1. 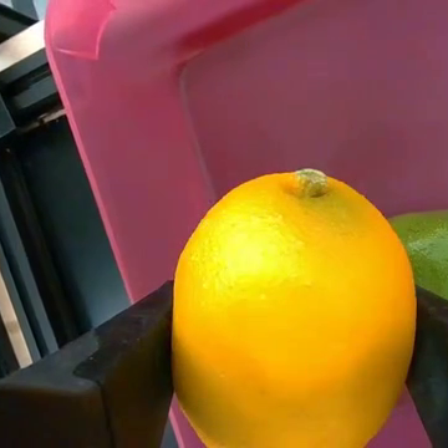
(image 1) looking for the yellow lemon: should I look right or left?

Right.

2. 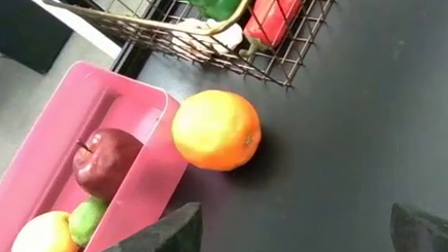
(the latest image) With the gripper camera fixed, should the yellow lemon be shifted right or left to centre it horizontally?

Right.

